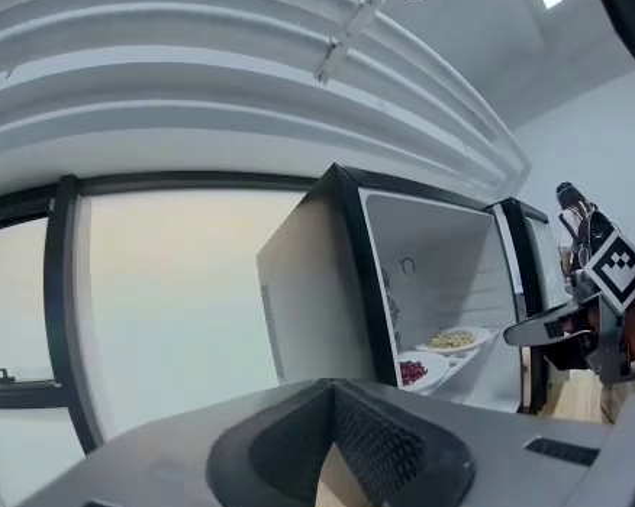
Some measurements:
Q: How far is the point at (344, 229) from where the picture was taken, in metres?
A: 0.190 metres
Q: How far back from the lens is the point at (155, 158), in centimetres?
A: 79.1 centimetres
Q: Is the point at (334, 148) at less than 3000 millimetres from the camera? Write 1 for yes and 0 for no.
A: 1
